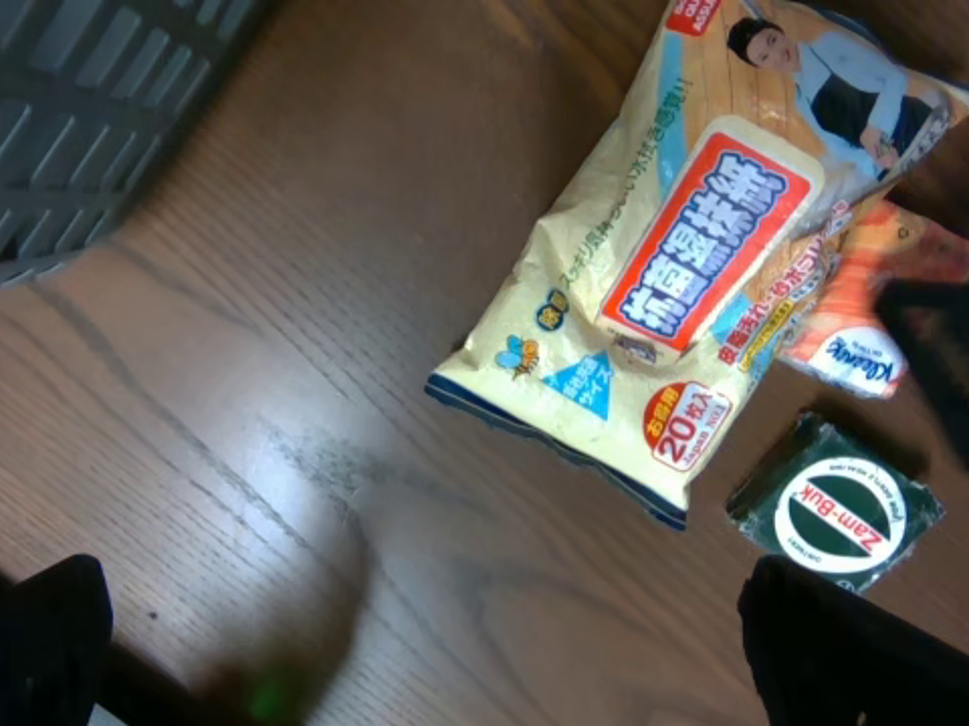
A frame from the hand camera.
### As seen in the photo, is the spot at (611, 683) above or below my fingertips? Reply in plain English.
The spot at (611, 683) appears below the fingertips in the photo.

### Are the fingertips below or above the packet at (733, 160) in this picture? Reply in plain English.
The fingertips appear below the packet at (733, 160) in the picture.

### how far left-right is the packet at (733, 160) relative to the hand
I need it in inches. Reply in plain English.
Estimate: 4.7 inches to the right.

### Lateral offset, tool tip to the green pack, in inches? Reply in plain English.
Just about 7.2 inches to the right.

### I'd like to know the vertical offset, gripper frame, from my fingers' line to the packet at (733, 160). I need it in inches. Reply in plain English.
Offset is 1.3 inches up.

